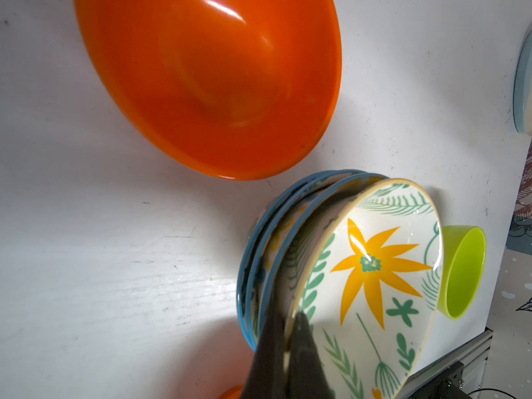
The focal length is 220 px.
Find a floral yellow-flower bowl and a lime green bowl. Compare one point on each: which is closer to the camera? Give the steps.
Floral yellow-flower bowl: pixel (366, 295), depth ~ 16.0 cm
Lime green bowl: pixel (463, 238), depth ~ 25.4 cm
Depths: 16.0 < 25.4
Closer: floral yellow-flower bowl
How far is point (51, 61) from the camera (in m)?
0.10
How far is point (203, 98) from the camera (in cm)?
12.9
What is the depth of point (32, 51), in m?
0.10
